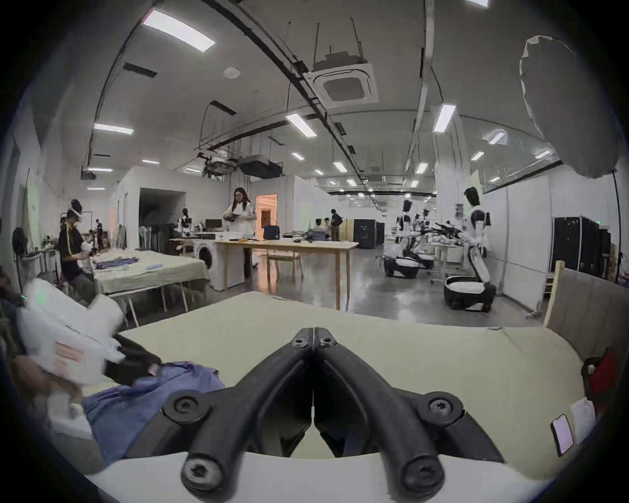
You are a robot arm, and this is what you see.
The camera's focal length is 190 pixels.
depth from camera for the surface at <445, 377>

41 cm

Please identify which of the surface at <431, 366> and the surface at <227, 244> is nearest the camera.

the surface at <431, 366>

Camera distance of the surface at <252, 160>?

580 cm

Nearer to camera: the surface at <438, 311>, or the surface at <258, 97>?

the surface at <438, 311>

